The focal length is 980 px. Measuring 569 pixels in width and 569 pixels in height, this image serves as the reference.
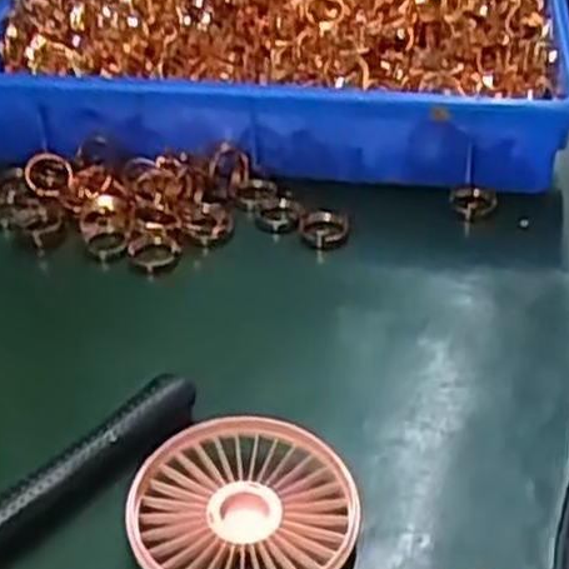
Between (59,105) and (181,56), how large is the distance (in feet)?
0.31

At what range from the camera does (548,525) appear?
38.5 cm

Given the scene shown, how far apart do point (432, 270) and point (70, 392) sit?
0.638 ft

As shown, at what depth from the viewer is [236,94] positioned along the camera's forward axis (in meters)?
0.54

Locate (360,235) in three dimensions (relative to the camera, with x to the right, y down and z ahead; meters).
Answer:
(0.042, -0.026, 0.538)

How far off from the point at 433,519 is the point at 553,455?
0.06 metres

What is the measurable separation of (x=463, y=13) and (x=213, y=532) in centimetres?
40.4

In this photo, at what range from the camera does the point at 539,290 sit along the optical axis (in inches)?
19.77

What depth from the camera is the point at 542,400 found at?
1.413ft

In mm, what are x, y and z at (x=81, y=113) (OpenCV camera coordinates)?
(-113, -95, 568)

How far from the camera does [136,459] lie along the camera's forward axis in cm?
40.1

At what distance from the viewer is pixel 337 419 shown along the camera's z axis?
433 mm

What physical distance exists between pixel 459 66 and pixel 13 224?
292mm

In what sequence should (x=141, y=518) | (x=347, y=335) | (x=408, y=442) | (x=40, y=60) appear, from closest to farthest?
(x=141, y=518) → (x=408, y=442) → (x=347, y=335) → (x=40, y=60)

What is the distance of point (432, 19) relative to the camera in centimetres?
63.9

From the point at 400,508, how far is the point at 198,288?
17.5cm

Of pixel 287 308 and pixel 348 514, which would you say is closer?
pixel 348 514

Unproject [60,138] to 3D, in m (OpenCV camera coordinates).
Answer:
(-0.128, -0.083, 0.581)

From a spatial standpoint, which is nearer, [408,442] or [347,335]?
[408,442]

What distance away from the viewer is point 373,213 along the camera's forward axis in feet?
1.83

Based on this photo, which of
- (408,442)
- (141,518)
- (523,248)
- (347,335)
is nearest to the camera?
(141,518)

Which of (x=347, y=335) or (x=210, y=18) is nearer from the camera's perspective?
(x=347, y=335)

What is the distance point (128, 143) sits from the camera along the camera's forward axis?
57.9cm
